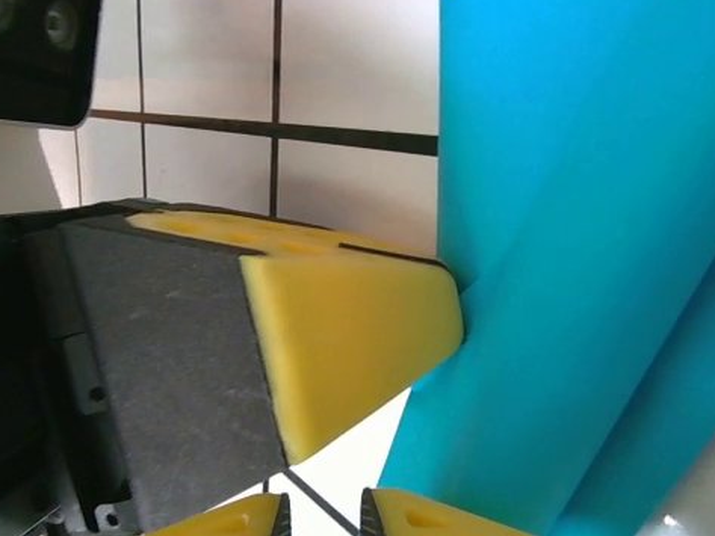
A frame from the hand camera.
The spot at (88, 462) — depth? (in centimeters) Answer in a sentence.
In camera coordinates, the spot at (88, 462) has a depth of 11.3 centimetres.
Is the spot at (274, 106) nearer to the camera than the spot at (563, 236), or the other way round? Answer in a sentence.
Of the two, the spot at (563, 236) and the spot at (274, 106), the one nearest the camera is the spot at (563, 236).
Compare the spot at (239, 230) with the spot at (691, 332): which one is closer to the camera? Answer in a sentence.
Between the spot at (691, 332) and the spot at (239, 230), the nearer to the camera turns out to be the spot at (691, 332).
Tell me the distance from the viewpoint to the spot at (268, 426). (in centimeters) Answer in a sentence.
Measured from the camera, the spot at (268, 426) is 9.1 centimetres away.
